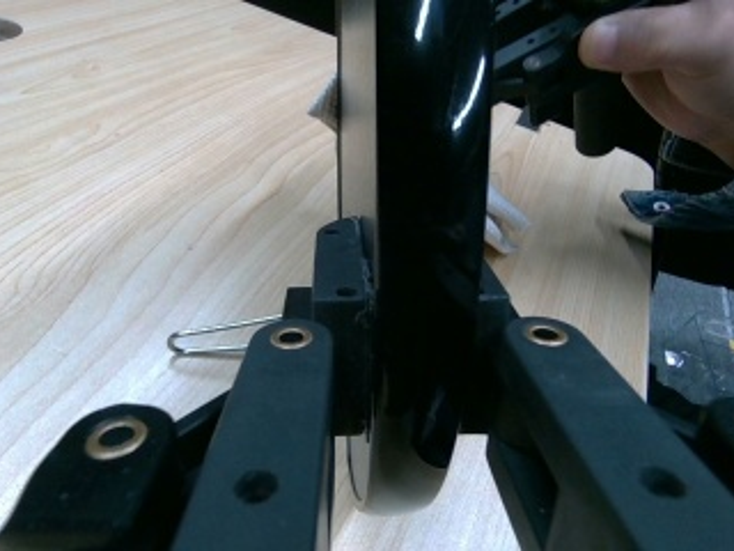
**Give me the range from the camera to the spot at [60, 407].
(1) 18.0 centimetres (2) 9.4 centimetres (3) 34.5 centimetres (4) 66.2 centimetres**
1

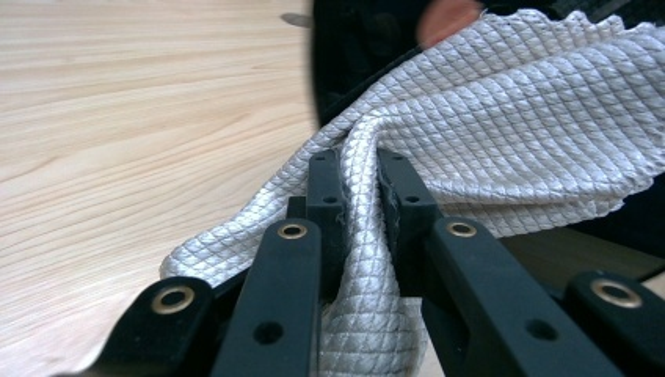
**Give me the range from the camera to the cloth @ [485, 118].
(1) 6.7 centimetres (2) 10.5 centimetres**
2

